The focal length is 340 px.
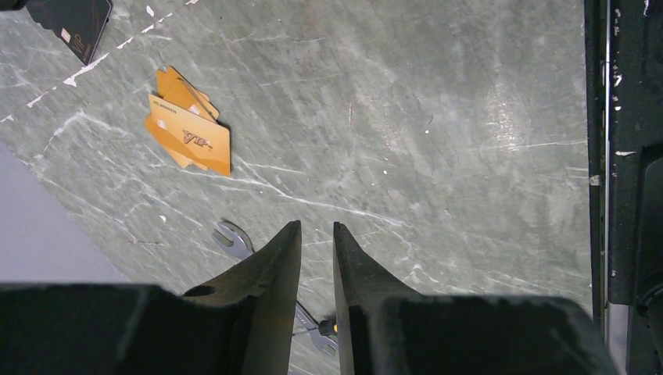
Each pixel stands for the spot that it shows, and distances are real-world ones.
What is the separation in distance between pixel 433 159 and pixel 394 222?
0.219ft

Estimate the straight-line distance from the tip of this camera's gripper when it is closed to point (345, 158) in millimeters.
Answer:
110

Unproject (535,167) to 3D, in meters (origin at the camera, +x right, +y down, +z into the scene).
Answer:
(0.120, -0.013, 0.195)

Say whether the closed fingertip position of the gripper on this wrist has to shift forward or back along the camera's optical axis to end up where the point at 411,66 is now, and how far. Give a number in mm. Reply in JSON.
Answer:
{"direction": "forward", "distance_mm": 43}

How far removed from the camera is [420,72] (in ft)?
0.63

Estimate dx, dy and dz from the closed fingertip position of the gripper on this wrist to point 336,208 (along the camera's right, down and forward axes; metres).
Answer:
(0.011, -0.001, 0.137)

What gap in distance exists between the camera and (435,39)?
17.8 cm

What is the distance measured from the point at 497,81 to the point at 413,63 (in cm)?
4.6

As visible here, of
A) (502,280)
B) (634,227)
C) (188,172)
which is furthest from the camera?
(188,172)

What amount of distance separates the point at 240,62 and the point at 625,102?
225mm

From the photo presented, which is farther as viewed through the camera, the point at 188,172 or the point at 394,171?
the point at 188,172

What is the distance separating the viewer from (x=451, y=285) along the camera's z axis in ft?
0.92

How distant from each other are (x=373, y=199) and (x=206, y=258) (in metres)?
0.28

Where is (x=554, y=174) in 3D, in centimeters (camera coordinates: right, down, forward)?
(12.9, -0.9, 19.3)

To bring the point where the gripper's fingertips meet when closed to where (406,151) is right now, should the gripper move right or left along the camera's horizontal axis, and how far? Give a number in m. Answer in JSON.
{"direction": "right", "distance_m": 0.056}

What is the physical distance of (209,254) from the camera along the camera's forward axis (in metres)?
0.43

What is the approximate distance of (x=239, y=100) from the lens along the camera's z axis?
0.26m

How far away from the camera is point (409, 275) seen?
0.970ft

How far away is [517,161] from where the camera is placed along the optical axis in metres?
0.20

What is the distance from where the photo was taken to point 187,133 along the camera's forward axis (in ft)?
0.99

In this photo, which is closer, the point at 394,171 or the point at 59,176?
the point at 394,171

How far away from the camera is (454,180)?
223mm

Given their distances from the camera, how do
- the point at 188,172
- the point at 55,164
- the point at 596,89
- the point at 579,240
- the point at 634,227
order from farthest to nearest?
the point at 55,164 → the point at 188,172 → the point at 579,240 → the point at 634,227 → the point at 596,89

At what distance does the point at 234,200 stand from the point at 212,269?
164 millimetres

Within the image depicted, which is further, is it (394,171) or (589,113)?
(394,171)

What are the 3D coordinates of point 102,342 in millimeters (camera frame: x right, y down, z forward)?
(-21, 14, 30)

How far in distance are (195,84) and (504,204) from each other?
24.7 centimetres
